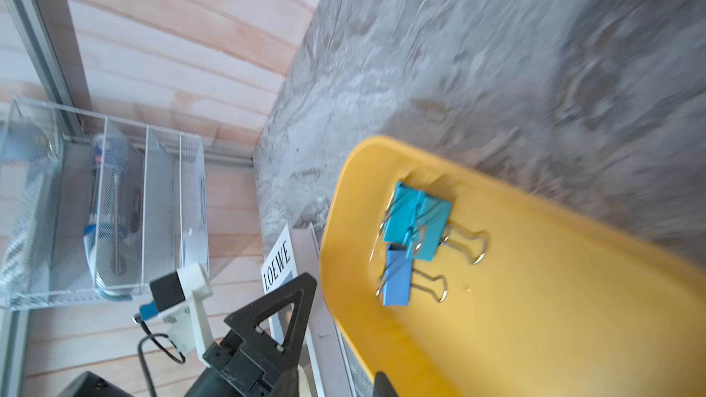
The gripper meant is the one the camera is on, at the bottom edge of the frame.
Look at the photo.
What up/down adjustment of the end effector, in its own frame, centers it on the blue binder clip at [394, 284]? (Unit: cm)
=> Down: 6.4 centimetres
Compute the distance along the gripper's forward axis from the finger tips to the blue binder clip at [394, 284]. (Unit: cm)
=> About 14.4 centimetres
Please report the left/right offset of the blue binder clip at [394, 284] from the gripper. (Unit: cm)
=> Right: 5.4 centimetres
